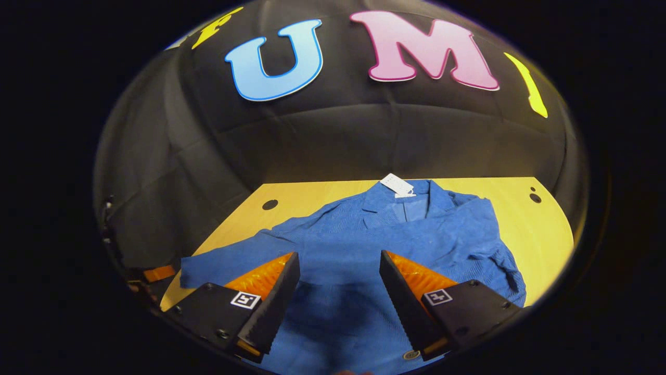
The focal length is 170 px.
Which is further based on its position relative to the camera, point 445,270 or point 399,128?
point 399,128

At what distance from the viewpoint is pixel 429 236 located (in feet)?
0.869

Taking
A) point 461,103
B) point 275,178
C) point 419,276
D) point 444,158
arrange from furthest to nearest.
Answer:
point 275,178, point 444,158, point 461,103, point 419,276

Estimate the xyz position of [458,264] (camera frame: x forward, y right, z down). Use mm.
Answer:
(190, 203, 135)

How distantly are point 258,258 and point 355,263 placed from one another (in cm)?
19.8

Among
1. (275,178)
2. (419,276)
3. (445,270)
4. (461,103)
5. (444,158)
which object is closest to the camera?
(419,276)

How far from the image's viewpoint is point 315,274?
0.247m

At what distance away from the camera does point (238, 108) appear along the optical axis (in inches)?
16.03

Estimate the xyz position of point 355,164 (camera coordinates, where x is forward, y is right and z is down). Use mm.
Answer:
(486, 62, -90)

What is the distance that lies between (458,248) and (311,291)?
260 mm

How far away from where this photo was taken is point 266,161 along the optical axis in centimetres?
54.5

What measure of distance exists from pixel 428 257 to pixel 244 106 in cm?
63.5

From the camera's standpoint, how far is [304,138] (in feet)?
1.494

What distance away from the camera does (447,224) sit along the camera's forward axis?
10.79 inches

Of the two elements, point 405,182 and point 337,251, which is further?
point 405,182

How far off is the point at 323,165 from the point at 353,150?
0.368ft

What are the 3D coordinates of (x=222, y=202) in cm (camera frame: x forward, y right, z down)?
(66.6, -53.5, 5.8)

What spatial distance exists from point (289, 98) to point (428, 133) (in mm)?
384

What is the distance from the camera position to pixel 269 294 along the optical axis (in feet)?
0.245

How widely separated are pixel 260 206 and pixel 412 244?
44.8cm

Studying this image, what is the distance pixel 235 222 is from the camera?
445 millimetres

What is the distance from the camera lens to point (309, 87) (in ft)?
1.131
